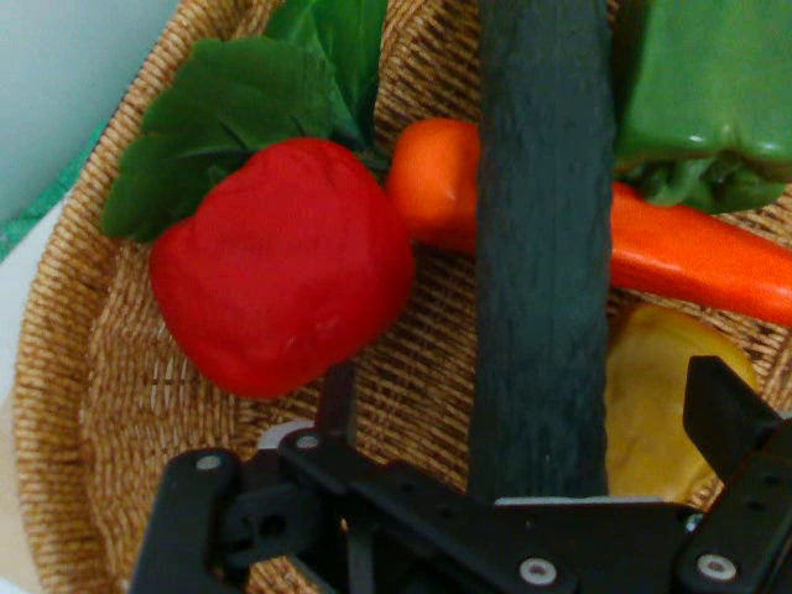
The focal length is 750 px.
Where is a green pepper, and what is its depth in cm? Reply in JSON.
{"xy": [710, 87], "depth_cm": 21.6}
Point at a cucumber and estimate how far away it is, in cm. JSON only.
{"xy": [543, 249], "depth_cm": 19.9}
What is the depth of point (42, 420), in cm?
20.5
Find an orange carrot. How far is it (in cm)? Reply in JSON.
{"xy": [693, 254], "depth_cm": 24.1}
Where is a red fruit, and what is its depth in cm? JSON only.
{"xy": [280, 266], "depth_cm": 20.4}
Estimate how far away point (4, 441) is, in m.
0.271
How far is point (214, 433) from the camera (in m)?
0.263
